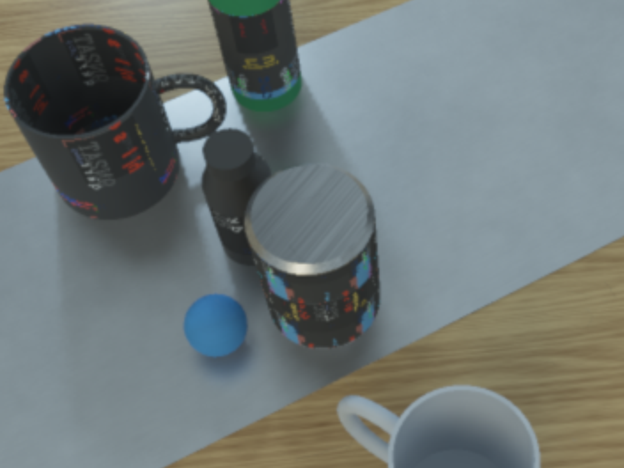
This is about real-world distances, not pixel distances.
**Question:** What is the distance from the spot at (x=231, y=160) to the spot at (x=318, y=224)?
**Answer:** approx. 7.1 cm

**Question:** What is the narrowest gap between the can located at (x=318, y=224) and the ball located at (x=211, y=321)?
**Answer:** approx. 1.5 cm

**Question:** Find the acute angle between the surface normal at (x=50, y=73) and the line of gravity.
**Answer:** approx. 90°

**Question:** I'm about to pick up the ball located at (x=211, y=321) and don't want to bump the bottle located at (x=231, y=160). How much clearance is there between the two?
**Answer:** approx. 3.5 cm

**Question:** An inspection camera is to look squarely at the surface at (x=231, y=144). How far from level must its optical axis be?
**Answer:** approx. 90°

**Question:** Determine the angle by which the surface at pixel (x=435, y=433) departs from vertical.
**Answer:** approx. 1°

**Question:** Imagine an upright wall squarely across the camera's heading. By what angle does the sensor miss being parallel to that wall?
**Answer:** approx. 59°

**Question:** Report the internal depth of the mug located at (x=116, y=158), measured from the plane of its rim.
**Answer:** approx. 9.3 cm

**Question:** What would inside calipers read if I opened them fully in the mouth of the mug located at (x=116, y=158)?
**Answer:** approx. 8.7 cm

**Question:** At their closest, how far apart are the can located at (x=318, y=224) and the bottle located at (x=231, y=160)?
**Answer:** approx. 1.1 cm

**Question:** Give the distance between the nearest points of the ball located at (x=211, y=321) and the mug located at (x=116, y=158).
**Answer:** approx. 9.5 cm

